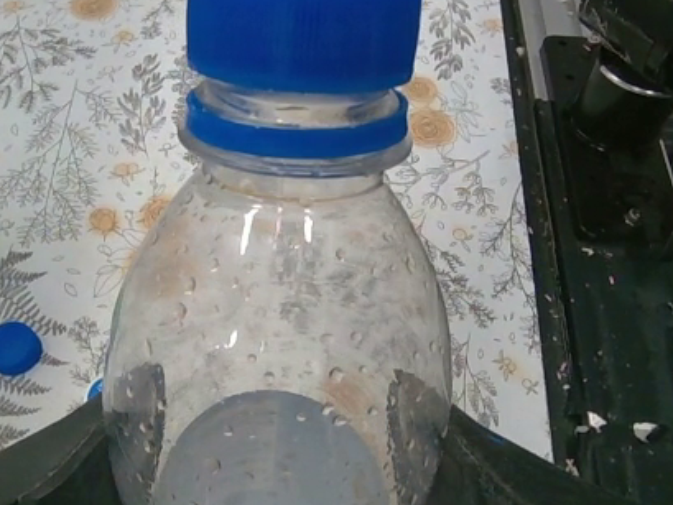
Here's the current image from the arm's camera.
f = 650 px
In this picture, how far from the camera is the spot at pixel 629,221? Approx. 44.3cm
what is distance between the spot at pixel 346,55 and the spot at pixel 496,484 Approx. 5.6cm
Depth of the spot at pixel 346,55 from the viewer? Approx. 7.5cm
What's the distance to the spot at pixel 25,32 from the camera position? Approx. 52.4cm
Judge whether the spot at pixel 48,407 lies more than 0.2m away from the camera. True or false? True
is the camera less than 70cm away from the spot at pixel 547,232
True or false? True
